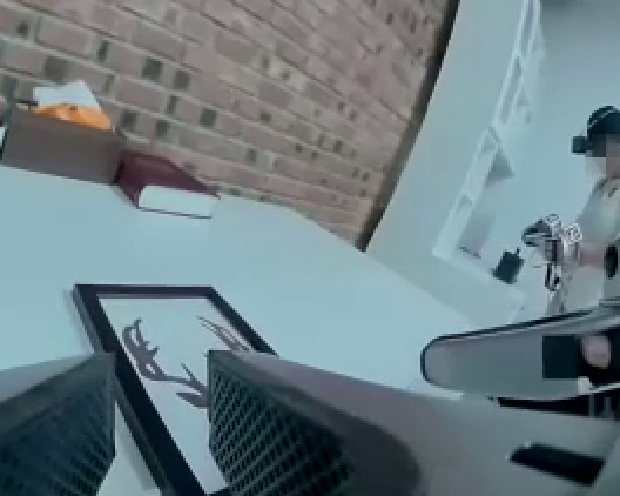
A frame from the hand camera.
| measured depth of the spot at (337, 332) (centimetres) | 47 |
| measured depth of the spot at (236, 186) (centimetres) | 92 |
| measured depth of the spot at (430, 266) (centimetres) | 139 |
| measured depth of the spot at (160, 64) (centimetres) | 60 |
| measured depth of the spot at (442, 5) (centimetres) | 130 |
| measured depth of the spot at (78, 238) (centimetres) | 33 |
